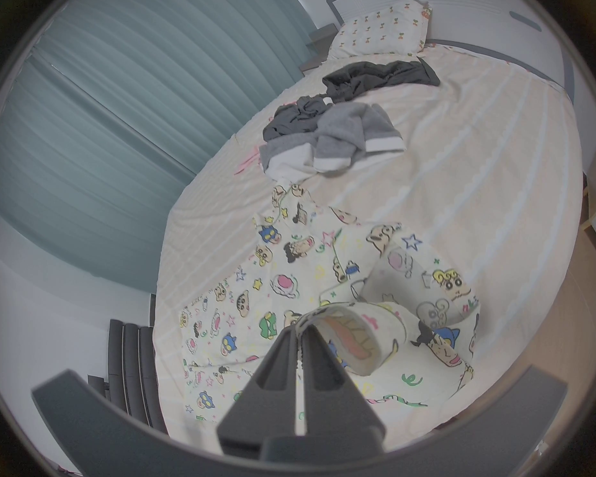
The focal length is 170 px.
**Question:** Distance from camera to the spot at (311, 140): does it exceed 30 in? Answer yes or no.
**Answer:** no

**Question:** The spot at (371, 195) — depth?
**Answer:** around 10.5 in

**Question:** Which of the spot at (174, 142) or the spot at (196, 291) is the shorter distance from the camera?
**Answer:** the spot at (196, 291)

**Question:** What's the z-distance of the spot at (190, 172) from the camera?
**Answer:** around 47.4 in

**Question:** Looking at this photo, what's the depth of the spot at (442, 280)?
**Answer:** around 6.3 in

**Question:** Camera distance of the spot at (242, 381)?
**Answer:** around 8.8 in

